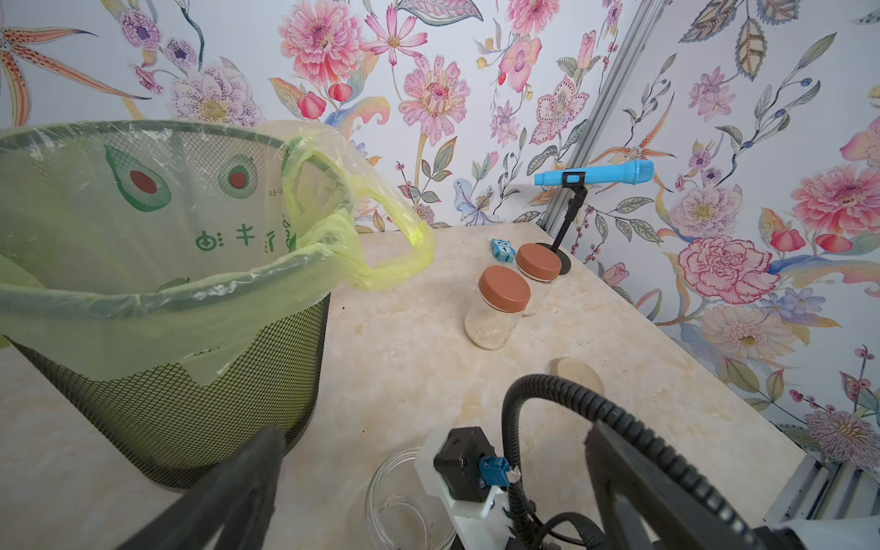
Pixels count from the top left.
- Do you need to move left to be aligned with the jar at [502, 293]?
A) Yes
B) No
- B) No
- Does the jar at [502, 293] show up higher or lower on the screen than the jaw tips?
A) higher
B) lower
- A) higher
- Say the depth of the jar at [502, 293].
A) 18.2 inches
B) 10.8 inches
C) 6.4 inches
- A) 18.2 inches
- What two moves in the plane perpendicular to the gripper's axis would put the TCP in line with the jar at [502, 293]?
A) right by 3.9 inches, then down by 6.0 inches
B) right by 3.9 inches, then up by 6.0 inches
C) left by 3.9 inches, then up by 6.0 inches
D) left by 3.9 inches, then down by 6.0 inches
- A) right by 3.9 inches, then down by 6.0 inches
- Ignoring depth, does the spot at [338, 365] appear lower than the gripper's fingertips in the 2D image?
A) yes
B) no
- B) no
